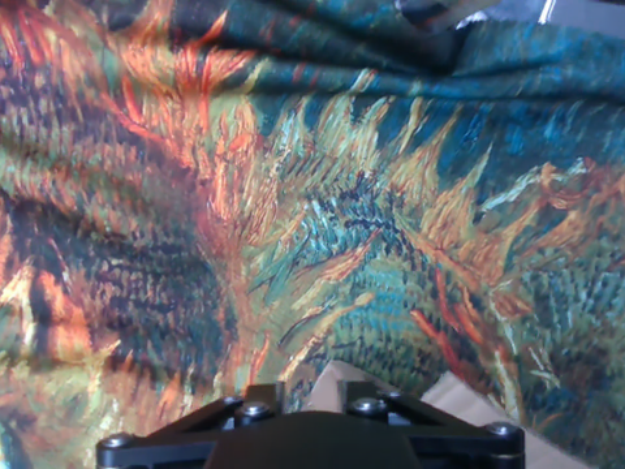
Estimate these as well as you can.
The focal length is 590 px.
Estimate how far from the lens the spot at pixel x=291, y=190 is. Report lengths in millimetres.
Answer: around 443 millimetres
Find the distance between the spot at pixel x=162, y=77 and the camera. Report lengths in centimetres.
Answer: around 40.8 centimetres
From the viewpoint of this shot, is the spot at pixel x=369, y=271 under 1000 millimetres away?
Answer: yes
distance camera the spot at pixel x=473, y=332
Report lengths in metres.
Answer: around 0.485 metres
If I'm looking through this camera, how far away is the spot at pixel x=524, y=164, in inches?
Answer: around 18.8 inches
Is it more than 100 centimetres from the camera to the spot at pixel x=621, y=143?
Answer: no
